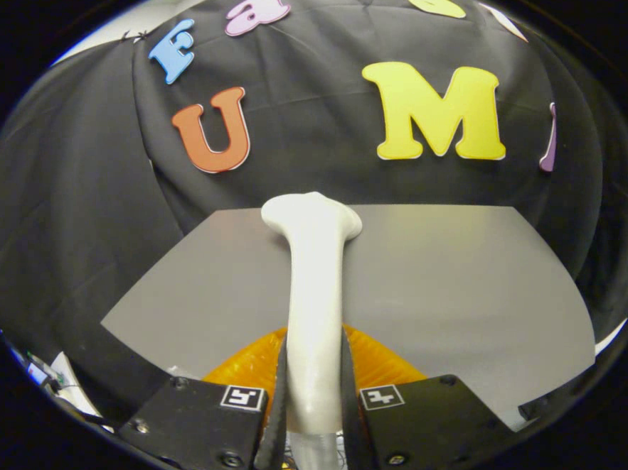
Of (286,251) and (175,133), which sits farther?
(175,133)

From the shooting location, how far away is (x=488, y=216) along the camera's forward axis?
23.9 centimetres

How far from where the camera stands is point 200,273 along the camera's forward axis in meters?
0.239

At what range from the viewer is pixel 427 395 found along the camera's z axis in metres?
0.054

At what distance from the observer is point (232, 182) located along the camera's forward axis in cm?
63.4

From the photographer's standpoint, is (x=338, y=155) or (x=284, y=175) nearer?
(x=338, y=155)

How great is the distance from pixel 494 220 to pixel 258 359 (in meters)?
0.311

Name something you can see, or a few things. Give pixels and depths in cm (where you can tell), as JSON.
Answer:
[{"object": "orange garment", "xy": [380, 365], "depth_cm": 8.9}, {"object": "white garment steamer", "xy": [315, 291]}, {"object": "grey table", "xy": [469, 284], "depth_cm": 16.0}, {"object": "black cloth wall", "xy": [70, 213]}]

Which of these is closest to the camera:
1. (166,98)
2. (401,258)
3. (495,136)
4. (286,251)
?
(401,258)

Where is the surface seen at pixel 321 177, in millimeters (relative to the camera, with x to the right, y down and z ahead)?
(20, -173, 587)

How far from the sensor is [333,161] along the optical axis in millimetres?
554

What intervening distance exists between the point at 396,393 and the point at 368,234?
0.205 m

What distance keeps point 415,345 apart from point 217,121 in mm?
688

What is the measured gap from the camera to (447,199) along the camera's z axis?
551mm

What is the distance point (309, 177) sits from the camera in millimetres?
591

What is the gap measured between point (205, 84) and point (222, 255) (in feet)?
1.915

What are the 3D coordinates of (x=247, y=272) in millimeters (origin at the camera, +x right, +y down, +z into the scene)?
(-70, 44, 230)

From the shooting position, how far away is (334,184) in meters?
0.592
